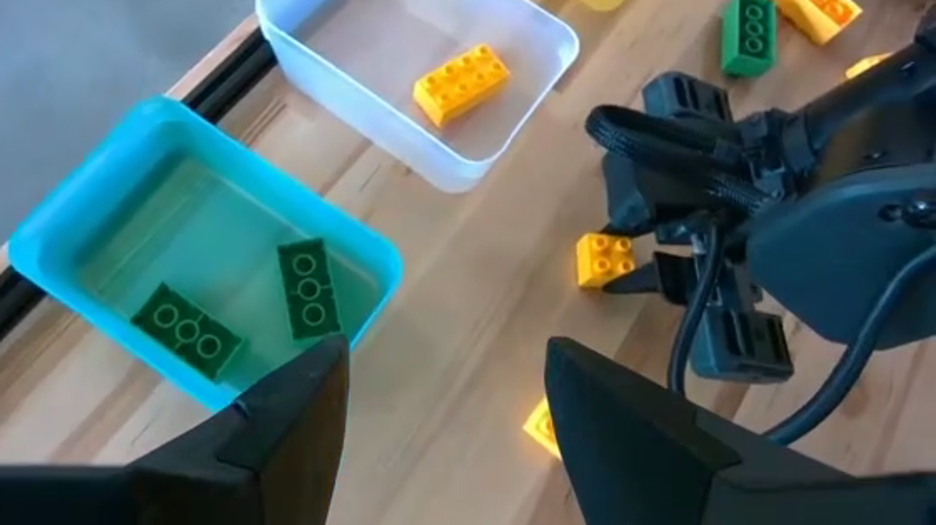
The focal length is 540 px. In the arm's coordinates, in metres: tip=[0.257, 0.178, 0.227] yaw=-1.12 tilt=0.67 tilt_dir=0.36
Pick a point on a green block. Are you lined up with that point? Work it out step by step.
Green block: pixel (301, 255)
Going straight down, the gripper lands at: (398, 420)
Error right in the image ≈ -0.063 m
Error up in the image ≈ 0.098 m
Image right, in the arm's axes = (cos(yaw), sin(yaw)) = (cos(-1.12), sin(-1.12)) = (0.436, -0.900)
Image up, in the arm's axes = (-sin(yaw), cos(yaw)) = (0.900, 0.436)
Move = error right * image right + error up * image up = -0.063 * (0.436, -0.900) + 0.098 * (0.900, 0.436) = (0.061, 0.099) m
Target = tip + move = (0.257, 0.178) + (0.061, 0.099) = (0.318, 0.277) m
Length of the move = sqrt(0.061^2 + 0.099^2) = 0.116 m
Lined up (within 0.02 m)? 0.116 >= 0.02, so no
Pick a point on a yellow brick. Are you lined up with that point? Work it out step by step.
Yellow brick: pixel (461, 84)
Going straight down, the gripper lands at: (398, 420)
Error right in the image ≈ 0.042 m
Error up in the image ≈ 0.230 m
Image right, in the arm's axes = (cos(yaw), sin(yaw)) = (cos(-1.12), sin(-1.12)) = (0.436, -0.900)
Image up, in the arm's axes = (-sin(yaw), cos(yaw)) = (0.900, 0.436)
Move = error right * image right + error up * image up = 0.042 * (0.436, -0.900) + 0.230 * (0.900, 0.436) = (0.225, 0.062) m
Target = tip + move = (0.257, 0.178) + (0.225, 0.062) = (0.482, 0.240) m
Length of the move = sqrt(0.225^2 + 0.062^2) = 0.233 m
Lined up (within 0.02 m)? 0.233 >= 0.02, so no
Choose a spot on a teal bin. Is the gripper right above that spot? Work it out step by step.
Teal bin: pixel (164, 224)
Going straight down, the gripper lands at: (398, 420)
Error right in the image ≈ -0.159 m
Error up in the image ≈ 0.126 m
Image right, in the arm's axes = (cos(yaw), sin(yaw)) = (cos(-1.12), sin(-1.12)) = (0.436, -0.900)
Image up, in the arm's axes = (-sin(yaw), cos(yaw)) = (0.900, 0.436)
Move = error right * image right + error up * image up = -0.159 * (0.436, -0.900) + 0.126 * (0.900, 0.436) = (0.044, 0.198) m
Target = tip + move = (0.257, 0.178) + (0.044, 0.198) = (0.301, 0.376) m
Length of the move = sqrt(0.044^2 + 0.198^2) = 0.203 m
Lined up (within 0.02 m)? 0.203 >= 0.02, so no
